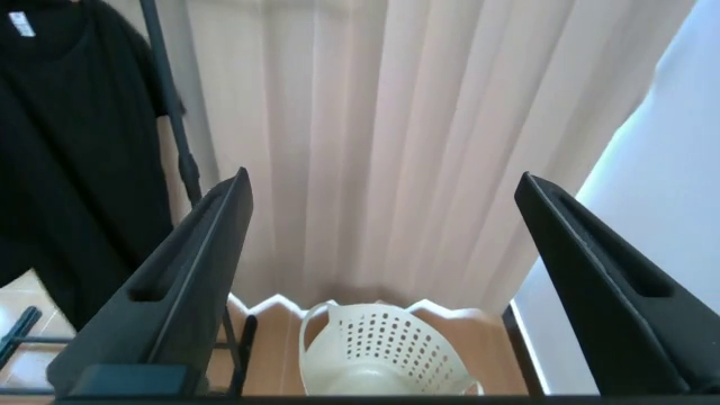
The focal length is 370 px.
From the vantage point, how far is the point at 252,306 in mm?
1311

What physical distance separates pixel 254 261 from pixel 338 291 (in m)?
0.311

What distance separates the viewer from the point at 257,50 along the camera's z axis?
0.748 m

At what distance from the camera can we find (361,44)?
736 mm

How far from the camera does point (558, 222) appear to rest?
0.123m

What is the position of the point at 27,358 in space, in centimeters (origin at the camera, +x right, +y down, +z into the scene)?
(-102.2, 47.2, 110.3)

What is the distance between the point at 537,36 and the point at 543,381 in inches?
40.92

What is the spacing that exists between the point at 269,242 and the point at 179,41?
24.07 inches

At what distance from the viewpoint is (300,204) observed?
1.011m

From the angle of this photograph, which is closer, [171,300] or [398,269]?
[171,300]

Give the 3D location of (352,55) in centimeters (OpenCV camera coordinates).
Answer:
(-1.4, -30.8, 75.0)

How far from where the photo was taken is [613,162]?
0.900m

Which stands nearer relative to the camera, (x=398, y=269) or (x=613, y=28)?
(x=613, y=28)

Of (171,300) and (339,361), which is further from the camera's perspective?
(339,361)

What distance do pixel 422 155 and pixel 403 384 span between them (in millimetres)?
717

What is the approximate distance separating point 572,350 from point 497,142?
65.2 cm

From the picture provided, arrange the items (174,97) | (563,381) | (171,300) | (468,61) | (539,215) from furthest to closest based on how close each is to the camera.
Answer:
(563,381)
(468,61)
(174,97)
(539,215)
(171,300)

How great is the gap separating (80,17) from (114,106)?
162mm

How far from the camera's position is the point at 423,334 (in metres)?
1.035

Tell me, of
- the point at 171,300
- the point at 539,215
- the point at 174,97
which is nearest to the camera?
the point at 171,300

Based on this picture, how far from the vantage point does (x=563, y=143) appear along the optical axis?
2.951ft

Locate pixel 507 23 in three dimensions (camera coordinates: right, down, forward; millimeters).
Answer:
(292, -357, 708)

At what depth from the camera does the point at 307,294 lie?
1279 millimetres
